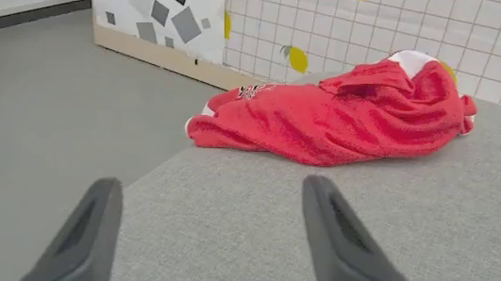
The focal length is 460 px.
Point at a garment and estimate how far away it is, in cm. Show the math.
Location: (385, 111)
Edges: (218, 147), (458, 93)
Size in the image = √((458 - 218)² + (147 - 93)²) = 246 px
Physical size ≈ 21.4 cm
Depth = focal length · physical size / size in the image = 460 · 21.4 / 246 = 40.0 cm
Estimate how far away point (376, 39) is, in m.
1.047
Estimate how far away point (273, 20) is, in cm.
118.9
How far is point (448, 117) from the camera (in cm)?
38.1
